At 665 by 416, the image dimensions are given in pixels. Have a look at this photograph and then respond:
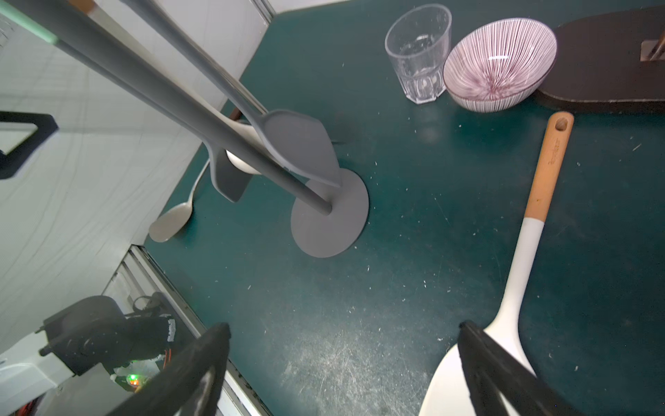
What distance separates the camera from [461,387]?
0.206 m

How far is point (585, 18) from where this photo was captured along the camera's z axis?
0.291 metres

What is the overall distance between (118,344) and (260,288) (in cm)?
20.1

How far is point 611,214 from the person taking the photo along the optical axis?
0.743 ft

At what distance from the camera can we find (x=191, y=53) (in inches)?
6.47

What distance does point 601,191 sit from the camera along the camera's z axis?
236 mm

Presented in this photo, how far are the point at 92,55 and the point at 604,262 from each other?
424mm

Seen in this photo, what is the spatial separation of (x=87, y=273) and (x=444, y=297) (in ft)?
2.554

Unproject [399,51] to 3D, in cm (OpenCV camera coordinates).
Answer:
(8.5, -20.4, 33.9)

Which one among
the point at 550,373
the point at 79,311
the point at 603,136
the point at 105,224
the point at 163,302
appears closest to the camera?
the point at 550,373

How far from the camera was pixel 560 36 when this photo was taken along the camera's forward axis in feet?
0.967

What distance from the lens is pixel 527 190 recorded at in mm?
265

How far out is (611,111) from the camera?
0.832ft

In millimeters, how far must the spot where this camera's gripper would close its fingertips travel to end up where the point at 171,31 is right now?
197

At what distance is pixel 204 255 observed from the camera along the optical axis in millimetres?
471

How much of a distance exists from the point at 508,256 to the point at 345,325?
0.664 ft

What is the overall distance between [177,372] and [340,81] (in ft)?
1.638

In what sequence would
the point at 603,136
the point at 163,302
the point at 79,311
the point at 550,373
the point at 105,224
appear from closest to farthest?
the point at 550,373 < the point at 603,136 < the point at 79,311 < the point at 163,302 < the point at 105,224

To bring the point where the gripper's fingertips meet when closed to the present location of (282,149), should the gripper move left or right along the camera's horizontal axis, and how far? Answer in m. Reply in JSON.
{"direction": "left", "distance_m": 0.058}

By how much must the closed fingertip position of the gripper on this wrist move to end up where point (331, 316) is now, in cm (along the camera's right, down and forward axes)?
(-1.3, 9.0, 21.6)

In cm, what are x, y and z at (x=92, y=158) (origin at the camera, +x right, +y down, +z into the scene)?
(-54.3, -9.1, 50.9)

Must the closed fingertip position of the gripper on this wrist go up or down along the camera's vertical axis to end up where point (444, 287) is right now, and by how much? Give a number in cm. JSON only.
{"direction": "down", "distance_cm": 3.9}

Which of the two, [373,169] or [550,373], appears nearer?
[550,373]

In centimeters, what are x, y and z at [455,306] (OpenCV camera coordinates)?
(12.5, 10.5, 25.5)

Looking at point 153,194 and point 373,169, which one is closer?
point 373,169

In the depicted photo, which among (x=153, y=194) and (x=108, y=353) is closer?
(x=108, y=353)

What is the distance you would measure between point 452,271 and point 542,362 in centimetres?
10.0
